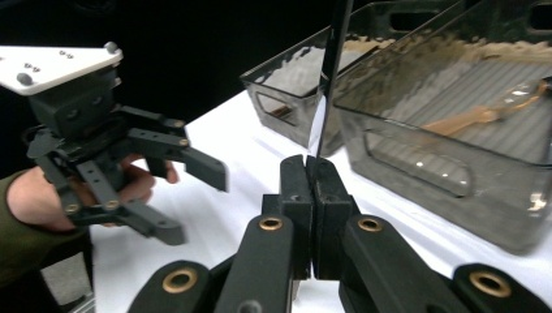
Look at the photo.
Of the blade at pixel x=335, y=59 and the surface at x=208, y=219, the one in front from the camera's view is the blade at pixel x=335, y=59.
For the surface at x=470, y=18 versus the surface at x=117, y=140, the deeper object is the surface at x=470, y=18.
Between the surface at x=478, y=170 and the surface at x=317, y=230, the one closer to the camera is the surface at x=317, y=230.
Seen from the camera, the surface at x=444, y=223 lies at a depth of 207 millimetres.
